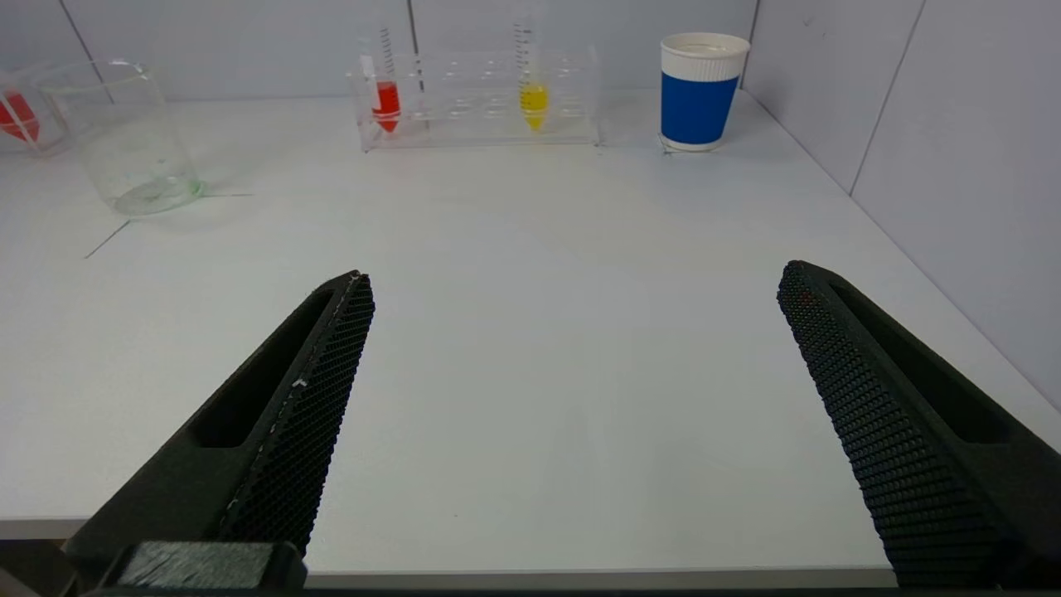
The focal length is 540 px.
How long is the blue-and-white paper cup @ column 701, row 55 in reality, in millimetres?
108 millimetres.
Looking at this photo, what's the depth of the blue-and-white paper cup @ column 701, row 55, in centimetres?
44.5 centimetres.
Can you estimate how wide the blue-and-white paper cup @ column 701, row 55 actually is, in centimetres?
6.2 centimetres.
